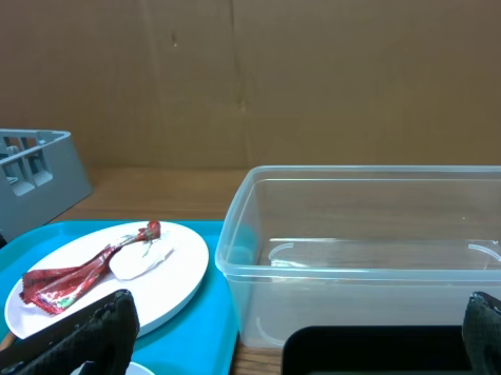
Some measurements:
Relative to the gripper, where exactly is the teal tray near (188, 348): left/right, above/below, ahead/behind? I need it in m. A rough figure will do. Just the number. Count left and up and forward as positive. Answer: +0.10, -0.18, +0.13
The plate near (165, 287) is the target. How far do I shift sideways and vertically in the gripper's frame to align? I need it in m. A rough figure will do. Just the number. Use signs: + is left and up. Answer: +0.14, -0.17
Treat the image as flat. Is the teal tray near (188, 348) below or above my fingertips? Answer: Below.
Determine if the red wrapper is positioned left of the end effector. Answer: Yes.
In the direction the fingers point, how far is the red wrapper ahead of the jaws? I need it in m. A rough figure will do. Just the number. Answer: 0.19
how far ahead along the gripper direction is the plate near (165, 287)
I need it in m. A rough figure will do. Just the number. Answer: 0.20
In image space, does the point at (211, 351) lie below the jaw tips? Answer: Yes.
